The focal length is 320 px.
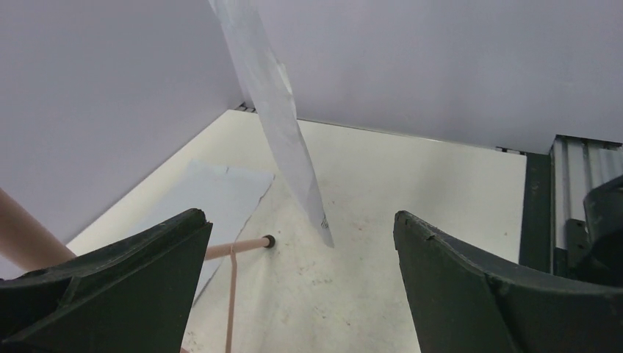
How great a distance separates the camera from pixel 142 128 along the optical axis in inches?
25.98

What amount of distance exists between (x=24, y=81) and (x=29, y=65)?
0.083 feet

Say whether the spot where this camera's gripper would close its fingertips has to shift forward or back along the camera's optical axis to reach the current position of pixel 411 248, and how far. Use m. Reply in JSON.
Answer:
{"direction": "back", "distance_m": 0.025}

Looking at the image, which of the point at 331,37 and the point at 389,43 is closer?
the point at 389,43

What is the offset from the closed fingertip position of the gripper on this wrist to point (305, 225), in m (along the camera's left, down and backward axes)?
(0.002, 0.057, -0.374)

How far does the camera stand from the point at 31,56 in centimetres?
47.4

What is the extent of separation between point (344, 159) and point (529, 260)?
0.343 m

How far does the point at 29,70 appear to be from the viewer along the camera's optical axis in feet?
1.562

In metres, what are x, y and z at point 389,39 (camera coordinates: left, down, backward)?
(-0.152, -0.268, -0.602)

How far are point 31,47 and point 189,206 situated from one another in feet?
1.106

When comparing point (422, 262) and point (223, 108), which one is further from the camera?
point (223, 108)

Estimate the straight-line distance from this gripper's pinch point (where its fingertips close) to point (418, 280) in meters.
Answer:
0.060

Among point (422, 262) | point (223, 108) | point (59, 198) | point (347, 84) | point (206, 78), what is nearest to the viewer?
point (422, 262)

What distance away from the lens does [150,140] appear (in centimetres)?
68.3

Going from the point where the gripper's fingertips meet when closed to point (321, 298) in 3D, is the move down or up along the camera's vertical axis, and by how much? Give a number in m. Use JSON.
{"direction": "down", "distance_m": 0.141}

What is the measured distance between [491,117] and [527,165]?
0.112 meters

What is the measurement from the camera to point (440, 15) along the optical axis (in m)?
0.538

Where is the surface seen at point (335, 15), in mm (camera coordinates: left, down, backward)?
(-50, -325, -622)

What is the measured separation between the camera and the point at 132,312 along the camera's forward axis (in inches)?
3.46

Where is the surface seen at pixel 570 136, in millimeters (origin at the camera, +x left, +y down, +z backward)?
(-474, -80, -571)

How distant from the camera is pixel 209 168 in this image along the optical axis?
0.675 m

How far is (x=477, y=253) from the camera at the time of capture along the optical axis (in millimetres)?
93

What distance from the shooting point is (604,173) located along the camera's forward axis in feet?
1.660

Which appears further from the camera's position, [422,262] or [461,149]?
[461,149]

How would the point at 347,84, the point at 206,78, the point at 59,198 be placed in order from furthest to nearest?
the point at 206,78, the point at 347,84, the point at 59,198

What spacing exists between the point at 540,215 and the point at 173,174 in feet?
2.223

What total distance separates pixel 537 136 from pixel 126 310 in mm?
705
